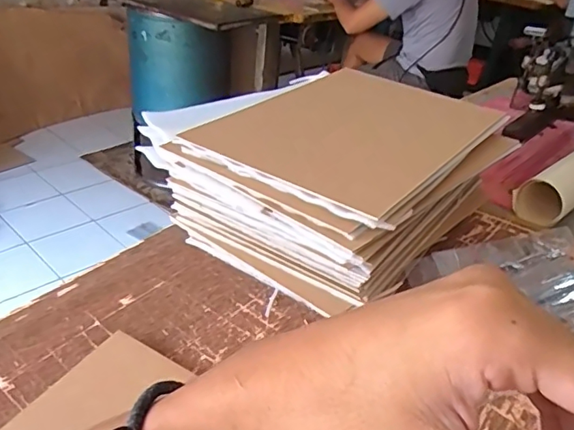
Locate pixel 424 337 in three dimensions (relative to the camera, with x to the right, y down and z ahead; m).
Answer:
(0.039, 0.035, 0.142)

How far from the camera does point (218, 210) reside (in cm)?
50.9

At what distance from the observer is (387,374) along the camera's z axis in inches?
5.72

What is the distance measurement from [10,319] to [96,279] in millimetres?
92

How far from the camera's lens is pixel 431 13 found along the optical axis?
2.016m

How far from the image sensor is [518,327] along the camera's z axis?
0.440ft

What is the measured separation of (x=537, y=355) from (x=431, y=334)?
0.088ft

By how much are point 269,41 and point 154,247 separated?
5.714ft

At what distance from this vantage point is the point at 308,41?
2.280 m

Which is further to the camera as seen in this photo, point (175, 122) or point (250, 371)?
point (175, 122)

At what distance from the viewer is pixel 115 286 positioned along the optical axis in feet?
1.774

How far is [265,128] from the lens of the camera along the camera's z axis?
61.6 cm

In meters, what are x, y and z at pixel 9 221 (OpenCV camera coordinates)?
(-1.156, 0.026, 2.074)

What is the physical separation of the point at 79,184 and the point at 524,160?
2.056 m

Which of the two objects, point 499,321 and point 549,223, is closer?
point 499,321

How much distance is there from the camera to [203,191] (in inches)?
19.90

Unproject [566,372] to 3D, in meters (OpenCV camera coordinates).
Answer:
(0.072, 0.041, 0.130)

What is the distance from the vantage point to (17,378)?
1.413 ft

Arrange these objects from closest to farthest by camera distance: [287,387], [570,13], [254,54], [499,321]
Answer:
[499,321]
[287,387]
[570,13]
[254,54]

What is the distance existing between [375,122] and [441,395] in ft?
1.941

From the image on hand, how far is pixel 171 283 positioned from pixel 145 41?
70.94 inches

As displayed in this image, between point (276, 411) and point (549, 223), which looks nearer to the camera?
point (276, 411)

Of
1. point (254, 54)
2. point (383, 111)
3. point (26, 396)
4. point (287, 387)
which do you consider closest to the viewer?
point (287, 387)
